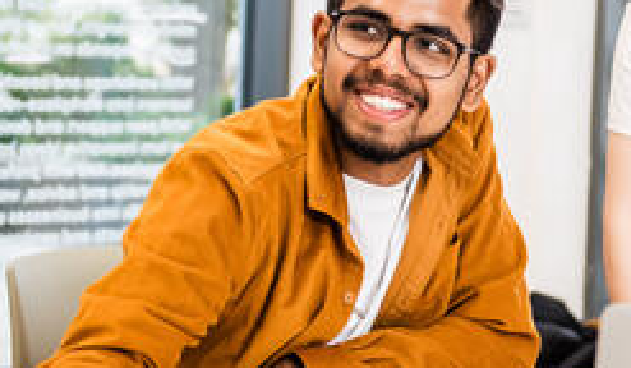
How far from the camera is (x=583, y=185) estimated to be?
4.76 m

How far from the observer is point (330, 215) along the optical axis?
6.77ft

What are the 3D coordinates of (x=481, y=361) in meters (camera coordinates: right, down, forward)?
(0.21, 0.23, 2.16)

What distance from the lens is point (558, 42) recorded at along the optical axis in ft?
15.4

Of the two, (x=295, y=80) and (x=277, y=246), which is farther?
(x=295, y=80)

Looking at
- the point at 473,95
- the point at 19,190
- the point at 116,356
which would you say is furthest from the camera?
the point at 19,190

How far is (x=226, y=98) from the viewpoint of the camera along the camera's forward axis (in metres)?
4.95

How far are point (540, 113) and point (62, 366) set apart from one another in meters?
3.05

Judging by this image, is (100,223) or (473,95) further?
(100,223)

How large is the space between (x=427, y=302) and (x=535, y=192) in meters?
2.47

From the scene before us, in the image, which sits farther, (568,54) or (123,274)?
(568,54)

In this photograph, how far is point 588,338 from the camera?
2795 mm

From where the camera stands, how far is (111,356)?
181cm

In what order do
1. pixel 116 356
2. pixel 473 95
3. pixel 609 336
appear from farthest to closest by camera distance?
pixel 473 95, pixel 116 356, pixel 609 336

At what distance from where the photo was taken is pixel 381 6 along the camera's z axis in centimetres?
210

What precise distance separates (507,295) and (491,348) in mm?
113

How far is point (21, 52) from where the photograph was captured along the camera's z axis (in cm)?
447

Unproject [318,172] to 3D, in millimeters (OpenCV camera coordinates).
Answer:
(3, -14, 2054)

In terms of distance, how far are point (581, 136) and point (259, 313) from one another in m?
2.82

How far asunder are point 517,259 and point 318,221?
1.19 ft

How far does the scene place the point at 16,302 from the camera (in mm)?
2197

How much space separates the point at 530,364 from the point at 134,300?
0.61 meters

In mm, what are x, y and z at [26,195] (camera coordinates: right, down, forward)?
(-763, 30, 4535)
